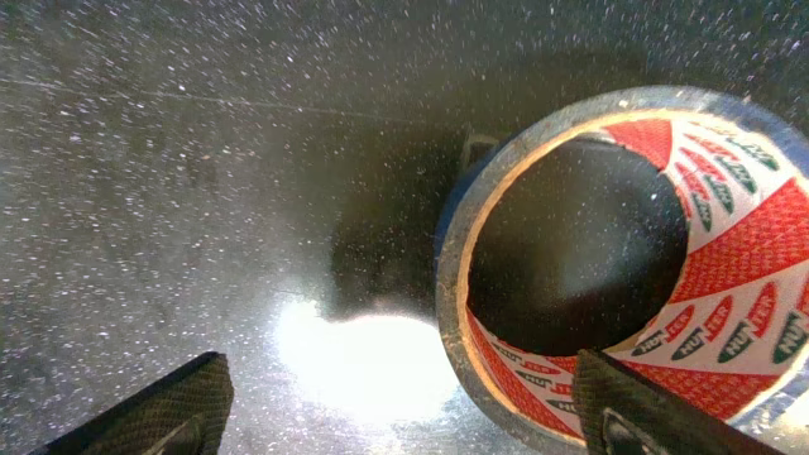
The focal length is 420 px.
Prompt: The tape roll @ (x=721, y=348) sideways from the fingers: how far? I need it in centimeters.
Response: Right by 8.5 cm.

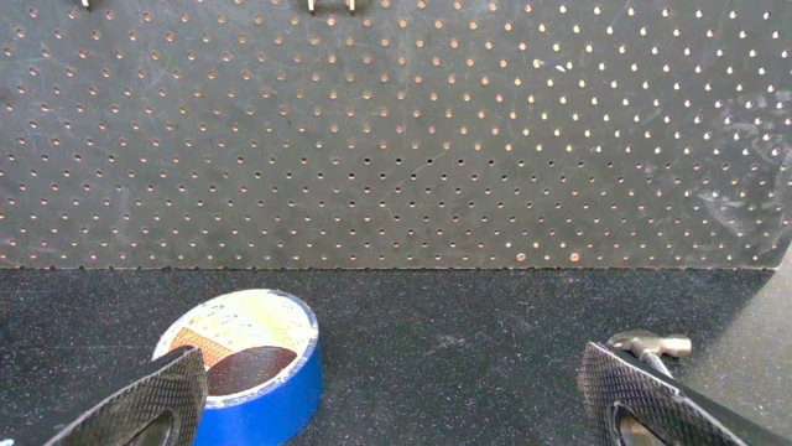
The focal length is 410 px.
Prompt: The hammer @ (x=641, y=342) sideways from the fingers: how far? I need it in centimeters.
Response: Right by 17.3 cm.

